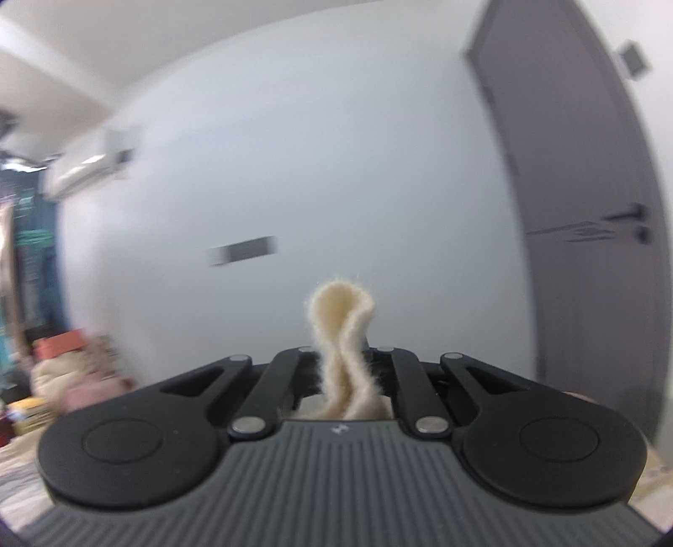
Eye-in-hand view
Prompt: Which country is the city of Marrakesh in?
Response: Morocco

Prompt: i need the depth for the grey door @ column 589, row 210
Answer in m. Leave out the unit.
Response: 0.9

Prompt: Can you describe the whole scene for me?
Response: The view looks across a room with pale walls, with a grey door on the right and a white air conditioner high up on the left. A black gripper fills the bottom of the picture, with a soft cream-coloured piece of material standing up between its jaws. Below the air conditioner, on the left, there is a blurry pile of assorted items.

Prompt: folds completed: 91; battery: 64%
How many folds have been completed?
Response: 91 folds

Prompt: What's the straight distance from the spot at column 492, row 333 over to the spot at column 377, row 266 (m)? Leave out the unit.
Response: 0.7

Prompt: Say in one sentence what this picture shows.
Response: A black gripper holds a folded piece of fuzzy cream-coloured material in a room with pale walls and a grey door.

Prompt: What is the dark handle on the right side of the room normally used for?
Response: Opening and closing the door.

Prompt: What's the length of the vector from the spot at column 161, row 22 to the grey door @ column 589, row 210 (m)? Leave out the unit.
Response: 2.5

